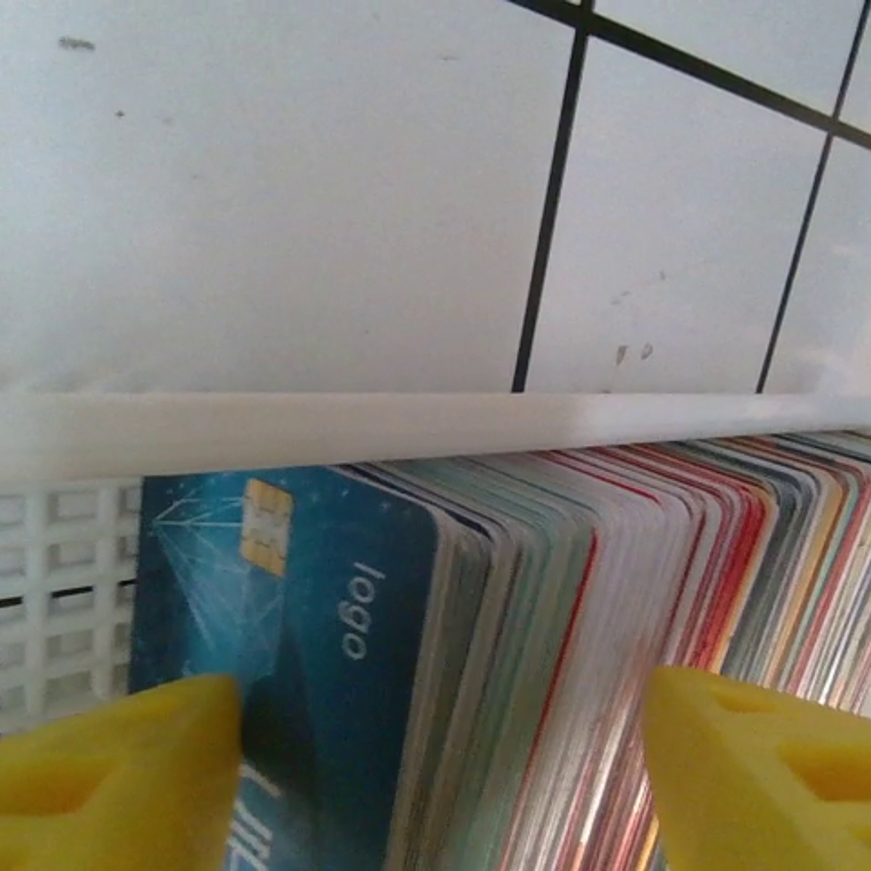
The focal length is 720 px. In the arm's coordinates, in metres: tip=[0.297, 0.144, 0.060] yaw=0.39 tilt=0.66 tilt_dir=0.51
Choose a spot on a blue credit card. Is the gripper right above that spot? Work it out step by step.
Blue credit card: pixel (283, 579)
Where the gripper would land: (438, 707)
Error right in the image ≈ -0.014 m
Error up in the image ≈ 0.021 m
Image right, in the arm's axes = (cos(yaw), sin(yaw)) = (cos(0.39), sin(0.39)) = (0.925, 0.380)
Image up, in the arm's axes = (-sin(yaw), cos(yaw)) = (-0.380, 0.925)
Move = error right * image right + error up * image up = -0.014 * (0.925, 0.380) + 0.021 * (-0.380, 0.925) = (-0.021, 0.014) m
New position = tip + move = (0.297, 0.144) + (-0.021, 0.014) = (0.276, 0.158) m
Length of the move = sqrt((-0.021)^2 + 0.014^2) = 0.025 m
Lined up (within 0.02 m)? 0.025 >= 0.02, so no
